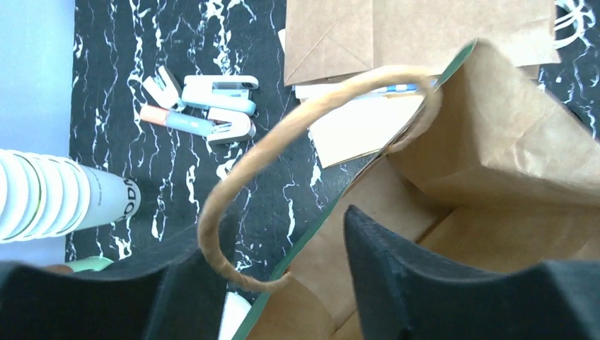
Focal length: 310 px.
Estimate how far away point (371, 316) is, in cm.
9.9
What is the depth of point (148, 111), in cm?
43.9
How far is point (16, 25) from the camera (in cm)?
44.0
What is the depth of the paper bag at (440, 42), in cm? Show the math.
True size ≈ 30.2 cm
Endpoints: (286, 42), (552, 42)
Apparent size = 552 − 286 = 266 px
Distance from the camera = focal length × true size / apparent size = 310 × 30.2 / 266 = 35.2 cm
